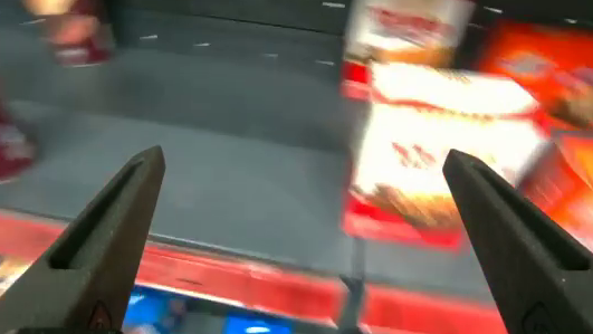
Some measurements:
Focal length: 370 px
[request] So how far away from us is pixel (563, 196) in this picture?
[reply] approximately 26.5 centimeters
[request] So how far away from us is pixel (539, 280) in this picture?
[reply] approximately 8.1 centimeters
[request] Which of these two is further from the camera: pixel (110, 95), pixel (504, 286)?
[reply] pixel (110, 95)
[request] Please identify which of pixel (493, 202) and pixel (298, 178) is nearest the camera.
[reply] pixel (493, 202)
[request] How far into the scene is pixel (397, 3), counting from the camera?
[reply] approximately 40.1 centimeters
